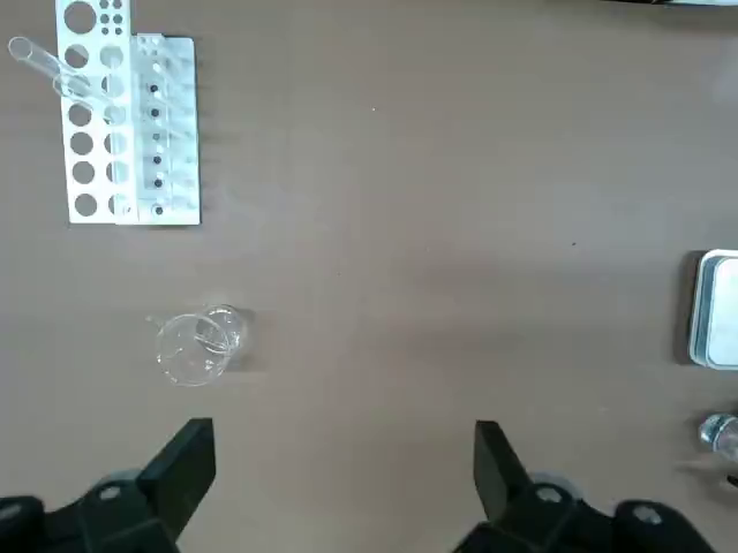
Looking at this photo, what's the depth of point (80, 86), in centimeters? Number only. 43.0
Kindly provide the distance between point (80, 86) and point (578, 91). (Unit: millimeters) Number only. 556
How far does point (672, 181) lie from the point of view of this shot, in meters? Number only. 0.566
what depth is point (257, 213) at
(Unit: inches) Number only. 21.9
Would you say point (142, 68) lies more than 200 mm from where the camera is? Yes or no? Yes
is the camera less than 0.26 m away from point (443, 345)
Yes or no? No
